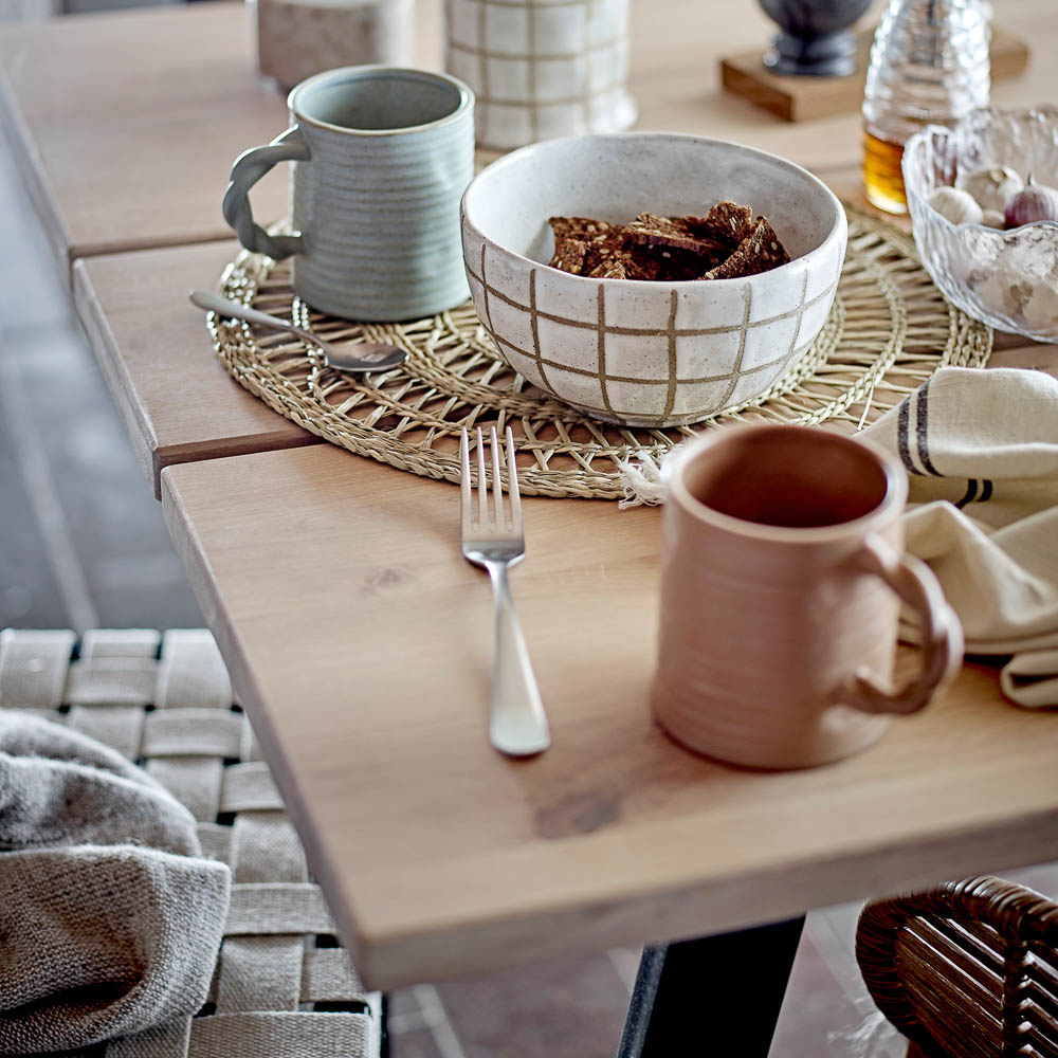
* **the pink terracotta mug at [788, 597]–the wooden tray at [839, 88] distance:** 68.6 cm
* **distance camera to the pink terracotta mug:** 73.8 cm
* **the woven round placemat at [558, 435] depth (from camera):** 96.4 cm
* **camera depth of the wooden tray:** 134.2 cm
